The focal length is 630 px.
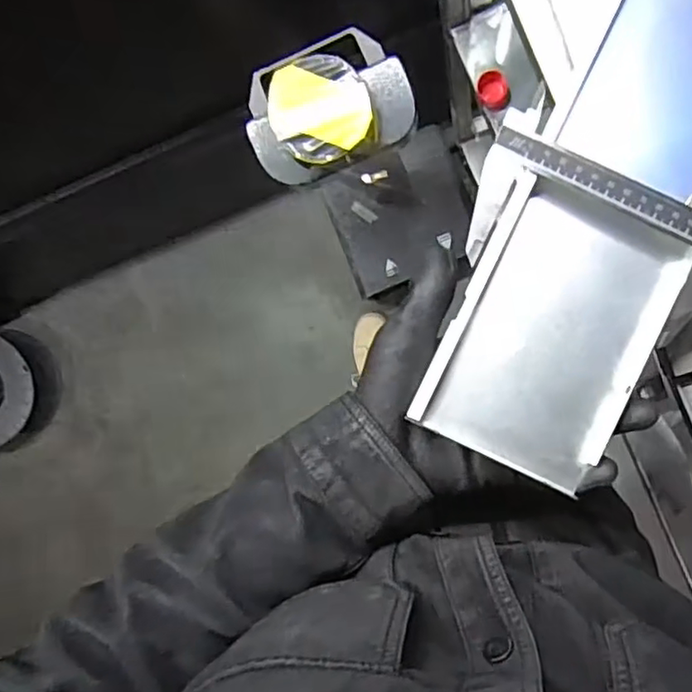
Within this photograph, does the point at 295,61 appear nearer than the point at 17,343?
Yes

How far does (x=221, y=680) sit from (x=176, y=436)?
1.343m

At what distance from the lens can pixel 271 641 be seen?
28.3cm

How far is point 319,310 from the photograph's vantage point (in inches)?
60.72

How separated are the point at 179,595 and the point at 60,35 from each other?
4.614 ft

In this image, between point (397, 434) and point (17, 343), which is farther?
point (17, 343)

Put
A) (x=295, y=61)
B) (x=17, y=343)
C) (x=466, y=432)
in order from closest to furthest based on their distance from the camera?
(x=466, y=432), (x=295, y=61), (x=17, y=343)

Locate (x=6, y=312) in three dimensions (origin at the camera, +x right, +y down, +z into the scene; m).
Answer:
(-0.773, -0.074, 1.580)

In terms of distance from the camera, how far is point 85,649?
0.333 metres

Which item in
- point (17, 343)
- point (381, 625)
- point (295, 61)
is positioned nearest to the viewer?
point (381, 625)

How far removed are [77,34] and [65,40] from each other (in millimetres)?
29

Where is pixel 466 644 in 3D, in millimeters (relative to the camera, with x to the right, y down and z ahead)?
(59, 145, 295)

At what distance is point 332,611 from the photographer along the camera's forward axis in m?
0.301

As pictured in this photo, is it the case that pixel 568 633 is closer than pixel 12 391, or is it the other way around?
pixel 568 633

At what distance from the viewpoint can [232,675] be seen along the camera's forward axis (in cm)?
26.3

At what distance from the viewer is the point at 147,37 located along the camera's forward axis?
151.1 centimetres

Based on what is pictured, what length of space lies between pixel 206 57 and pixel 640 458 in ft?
4.540

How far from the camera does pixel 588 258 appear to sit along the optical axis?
1.248 ft

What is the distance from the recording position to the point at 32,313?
161.0cm

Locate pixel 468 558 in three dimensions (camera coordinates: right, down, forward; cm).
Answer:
(6.7, 11.5, 32.7)

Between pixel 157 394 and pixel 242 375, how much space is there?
0.228 metres

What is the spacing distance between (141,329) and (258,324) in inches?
11.28

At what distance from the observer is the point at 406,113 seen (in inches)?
23.21
